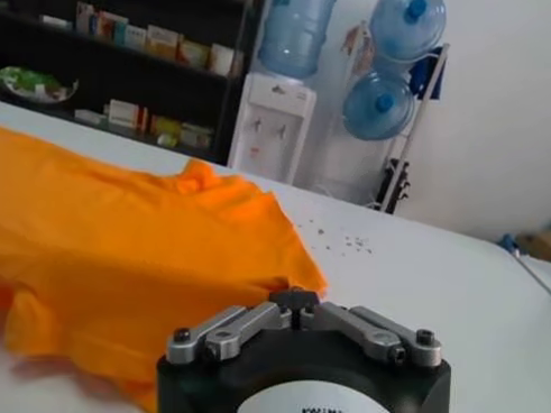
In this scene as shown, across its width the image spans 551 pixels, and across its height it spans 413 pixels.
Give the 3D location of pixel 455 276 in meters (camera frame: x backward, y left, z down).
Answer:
(-0.492, -0.241, 0.094)

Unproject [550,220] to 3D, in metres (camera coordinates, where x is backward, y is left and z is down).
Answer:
(-1.964, -1.477, 0.076)

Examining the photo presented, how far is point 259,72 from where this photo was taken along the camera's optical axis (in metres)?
1.679

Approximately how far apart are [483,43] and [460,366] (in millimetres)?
1786

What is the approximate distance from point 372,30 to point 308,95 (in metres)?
0.340

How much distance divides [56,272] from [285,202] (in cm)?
38.9

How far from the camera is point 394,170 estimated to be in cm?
168.4

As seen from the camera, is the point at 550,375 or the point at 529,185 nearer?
the point at 550,375

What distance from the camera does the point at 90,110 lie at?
1.938m

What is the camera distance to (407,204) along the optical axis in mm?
2011

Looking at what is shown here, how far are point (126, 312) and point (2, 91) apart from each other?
204.2 cm

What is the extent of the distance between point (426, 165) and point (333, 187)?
0.494 meters

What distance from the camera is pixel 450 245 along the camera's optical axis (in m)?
0.590

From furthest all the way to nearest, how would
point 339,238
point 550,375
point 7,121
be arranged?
point 7,121
point 339,238
point 550,375

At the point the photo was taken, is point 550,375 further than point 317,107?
No

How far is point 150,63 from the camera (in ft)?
5.972

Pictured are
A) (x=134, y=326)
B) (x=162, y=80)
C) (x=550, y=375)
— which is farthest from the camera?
(x=162, y=80)

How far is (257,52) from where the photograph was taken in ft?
5.632

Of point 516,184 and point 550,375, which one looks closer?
point 550,375

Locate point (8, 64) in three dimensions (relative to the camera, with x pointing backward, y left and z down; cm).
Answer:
(-189.5, 139.4, -74.0)

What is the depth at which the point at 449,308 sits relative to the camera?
41.4 centimetres

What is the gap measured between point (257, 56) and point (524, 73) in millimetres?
1245

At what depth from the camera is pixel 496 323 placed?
41.1 centimetres
